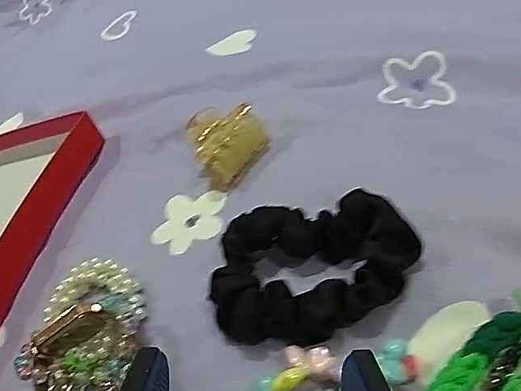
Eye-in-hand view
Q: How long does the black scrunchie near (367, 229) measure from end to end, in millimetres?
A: roughly 86 mm
